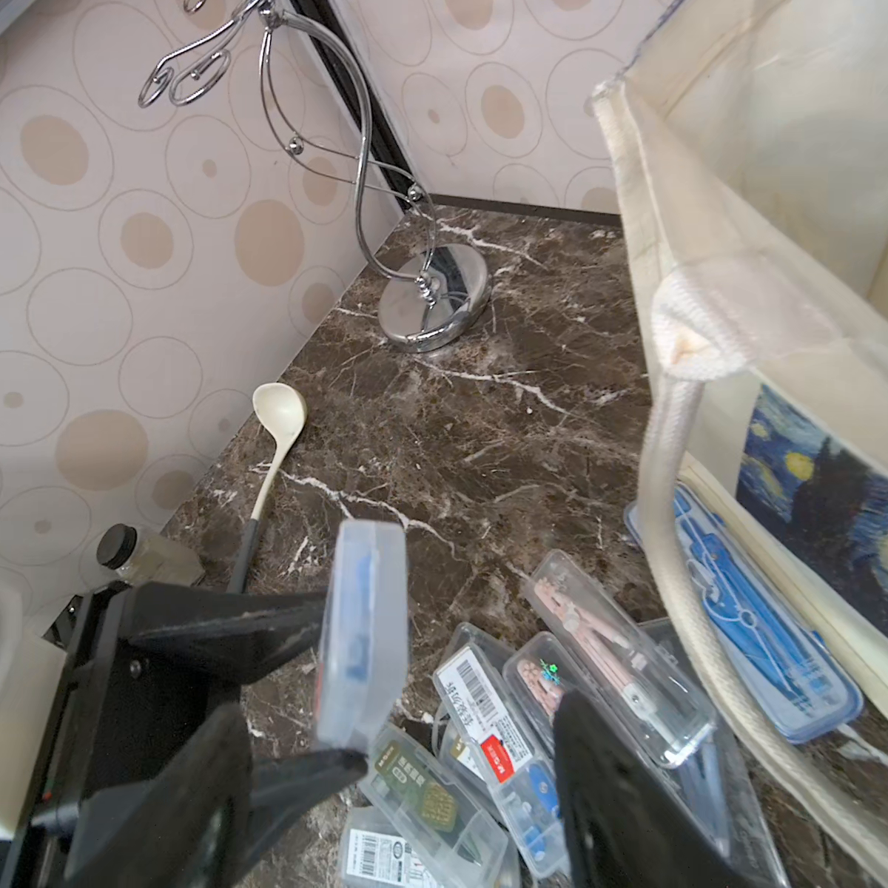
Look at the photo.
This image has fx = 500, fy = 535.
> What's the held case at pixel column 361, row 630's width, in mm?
21 mm
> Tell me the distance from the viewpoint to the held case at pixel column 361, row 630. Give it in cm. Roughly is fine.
11 cm
